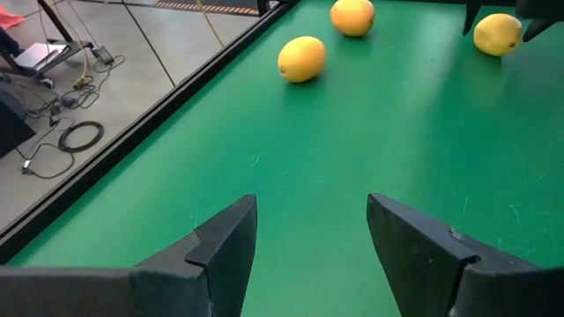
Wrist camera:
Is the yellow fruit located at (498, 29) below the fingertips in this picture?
no
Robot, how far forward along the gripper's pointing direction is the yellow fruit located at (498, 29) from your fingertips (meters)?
0.319 meters
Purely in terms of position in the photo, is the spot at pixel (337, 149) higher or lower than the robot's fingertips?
higher
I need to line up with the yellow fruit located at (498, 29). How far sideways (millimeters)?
right by 274 millimeters
